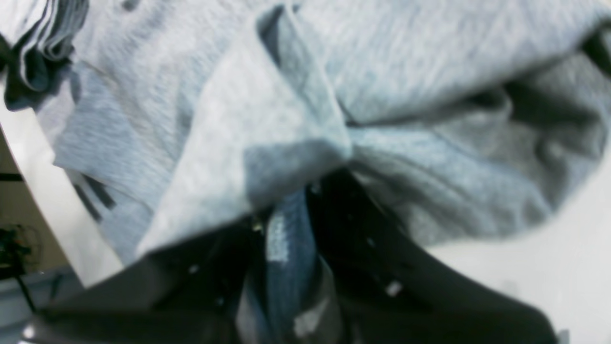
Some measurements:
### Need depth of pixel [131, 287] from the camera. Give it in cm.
Approximately 5 cm.

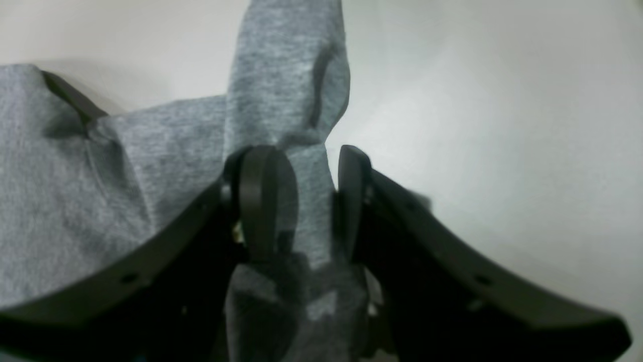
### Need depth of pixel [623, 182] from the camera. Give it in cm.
Approximately 10 cm.

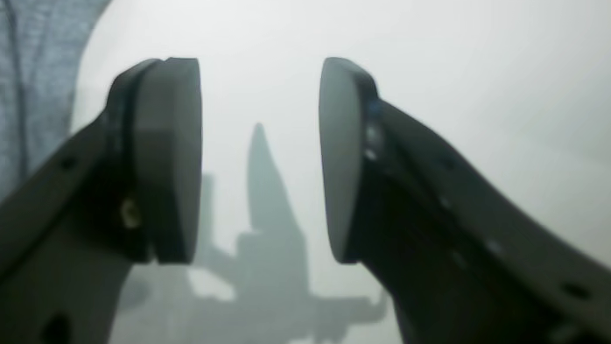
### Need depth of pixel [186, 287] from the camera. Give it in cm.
Approximately 22 cm.

